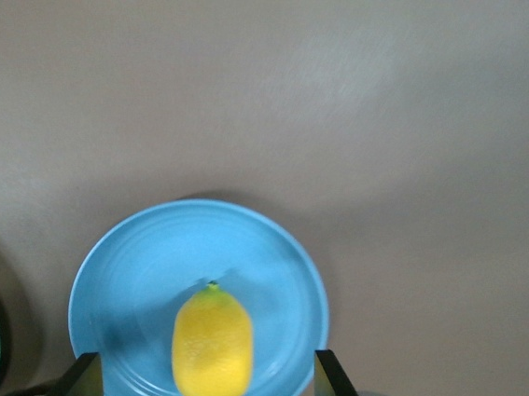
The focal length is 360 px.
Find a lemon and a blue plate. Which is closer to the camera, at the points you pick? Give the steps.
Lemon: at (213, 337), depth: about 23.5 cm
Blue plate: at (162, 253), depth: about 27.5 cm
Compare the depths: 23.5 < 27.5
Answer: lemon
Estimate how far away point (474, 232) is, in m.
0.286
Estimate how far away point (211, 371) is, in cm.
23.3
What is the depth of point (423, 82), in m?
0.262
